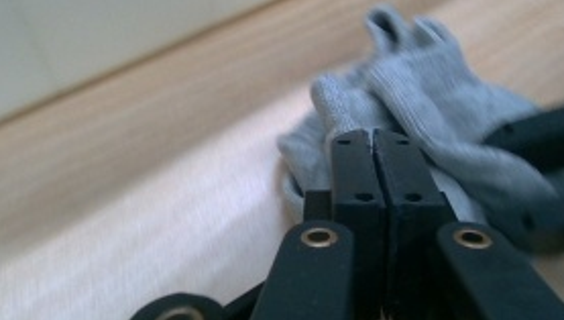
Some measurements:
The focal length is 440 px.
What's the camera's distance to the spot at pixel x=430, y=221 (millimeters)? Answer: 70
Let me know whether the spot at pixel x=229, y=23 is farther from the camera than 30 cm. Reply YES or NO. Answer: NO
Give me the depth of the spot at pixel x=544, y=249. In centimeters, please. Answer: 9.0
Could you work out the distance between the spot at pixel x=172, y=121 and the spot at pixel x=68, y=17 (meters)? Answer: 0.041
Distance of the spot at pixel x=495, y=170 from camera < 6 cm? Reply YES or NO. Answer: NO
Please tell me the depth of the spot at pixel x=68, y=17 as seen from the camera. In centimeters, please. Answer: 12.6
